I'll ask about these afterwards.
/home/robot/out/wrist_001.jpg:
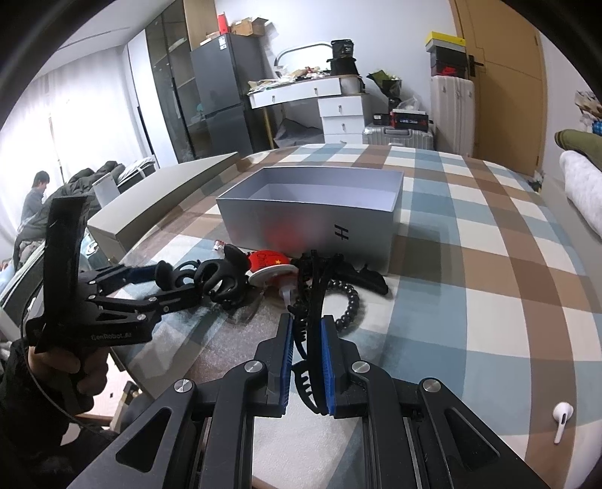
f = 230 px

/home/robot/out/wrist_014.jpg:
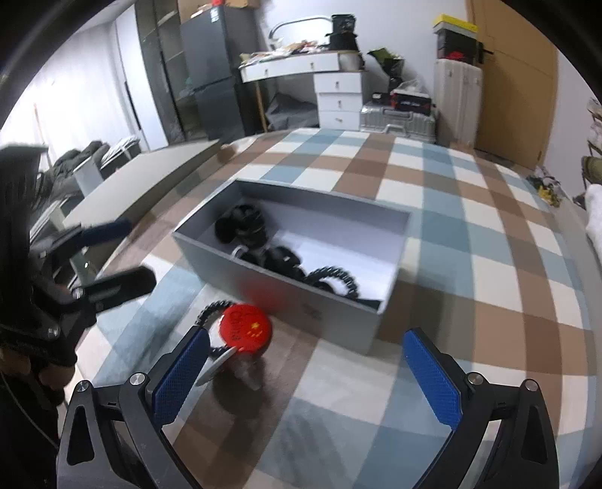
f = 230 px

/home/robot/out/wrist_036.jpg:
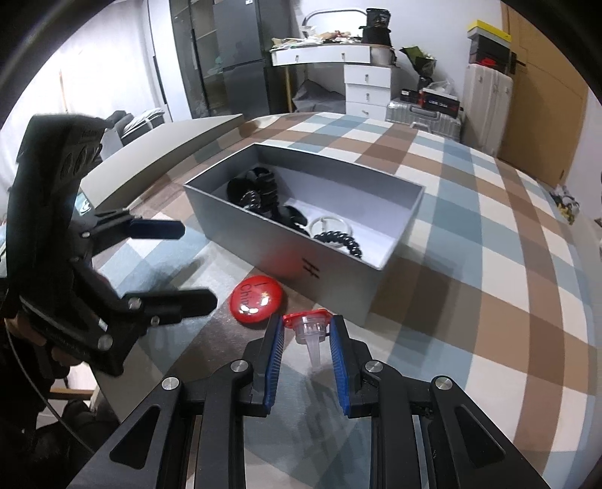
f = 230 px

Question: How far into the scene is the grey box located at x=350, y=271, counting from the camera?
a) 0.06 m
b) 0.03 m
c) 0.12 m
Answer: c) 0.12 m

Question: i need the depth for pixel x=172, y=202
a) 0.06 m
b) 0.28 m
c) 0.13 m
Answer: b) 0.28 m

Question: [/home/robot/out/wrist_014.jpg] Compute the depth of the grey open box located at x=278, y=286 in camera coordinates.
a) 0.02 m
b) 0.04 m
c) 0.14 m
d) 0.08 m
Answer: c) 0.14 m

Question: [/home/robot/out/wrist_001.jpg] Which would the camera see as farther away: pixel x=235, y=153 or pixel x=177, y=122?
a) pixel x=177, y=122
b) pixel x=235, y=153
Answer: a) pixel x=177, y=122

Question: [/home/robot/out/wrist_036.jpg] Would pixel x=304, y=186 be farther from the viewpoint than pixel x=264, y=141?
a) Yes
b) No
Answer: b) No

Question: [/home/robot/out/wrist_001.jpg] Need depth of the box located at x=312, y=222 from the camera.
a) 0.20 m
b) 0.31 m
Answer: a) 0.20 m

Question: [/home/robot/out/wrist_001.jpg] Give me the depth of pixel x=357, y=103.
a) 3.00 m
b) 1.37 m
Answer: b) 1.37 m

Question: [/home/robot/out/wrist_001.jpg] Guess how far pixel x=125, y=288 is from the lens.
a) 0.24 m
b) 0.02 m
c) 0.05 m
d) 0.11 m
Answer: a) 0.24 m

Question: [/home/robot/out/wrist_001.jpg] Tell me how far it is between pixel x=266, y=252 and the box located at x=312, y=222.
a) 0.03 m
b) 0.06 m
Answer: b) 0.06 m

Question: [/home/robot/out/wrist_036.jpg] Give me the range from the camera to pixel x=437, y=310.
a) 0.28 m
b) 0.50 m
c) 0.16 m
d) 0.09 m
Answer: c) 0.16 m

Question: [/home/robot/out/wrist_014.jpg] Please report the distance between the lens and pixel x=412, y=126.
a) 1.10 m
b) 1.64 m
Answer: a) 1.10 m

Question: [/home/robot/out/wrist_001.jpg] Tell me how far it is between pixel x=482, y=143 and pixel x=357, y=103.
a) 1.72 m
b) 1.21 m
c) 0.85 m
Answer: b) 1.21 m

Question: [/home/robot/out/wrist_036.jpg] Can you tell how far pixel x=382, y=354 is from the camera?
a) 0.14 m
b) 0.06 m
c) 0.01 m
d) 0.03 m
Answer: a) 0.14 m

